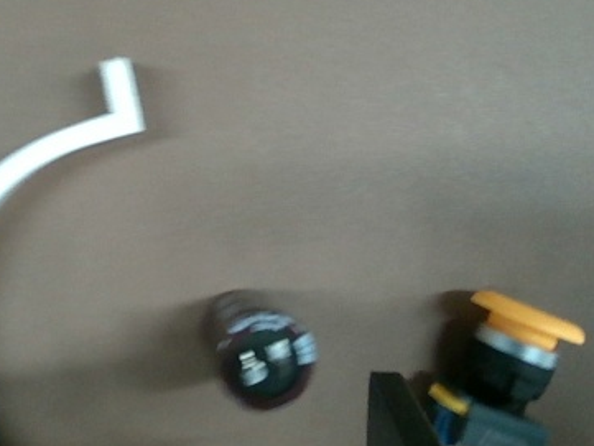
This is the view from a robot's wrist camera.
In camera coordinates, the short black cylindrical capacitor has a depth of 18.8 cm.
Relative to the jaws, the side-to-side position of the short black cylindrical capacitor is 2.4 cm to the right.
